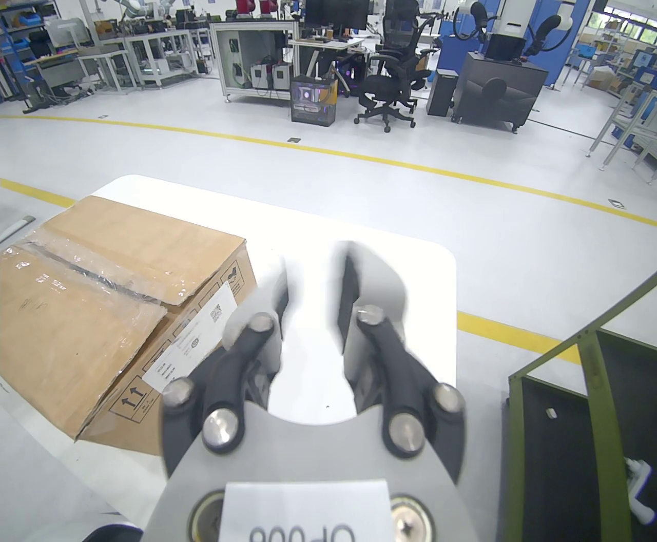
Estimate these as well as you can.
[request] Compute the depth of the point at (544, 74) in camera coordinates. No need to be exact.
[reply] 2.3 m
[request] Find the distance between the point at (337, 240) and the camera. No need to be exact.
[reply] 0.6 m
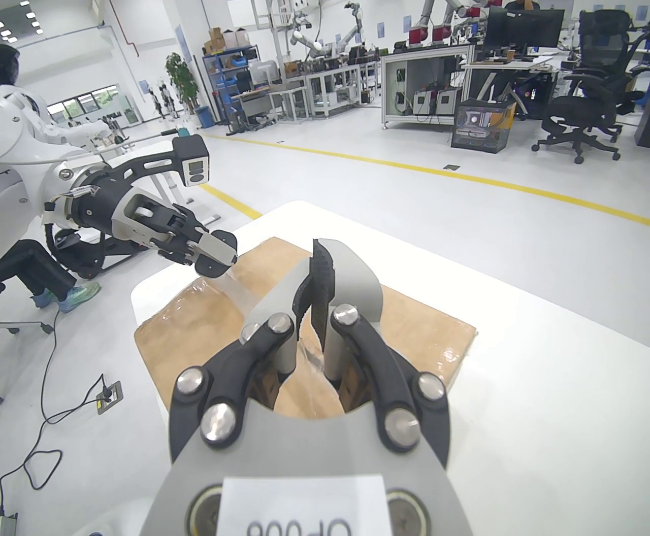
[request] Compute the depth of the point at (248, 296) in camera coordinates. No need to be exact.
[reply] 0.3 m
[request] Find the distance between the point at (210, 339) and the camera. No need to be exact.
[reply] 0.3 m
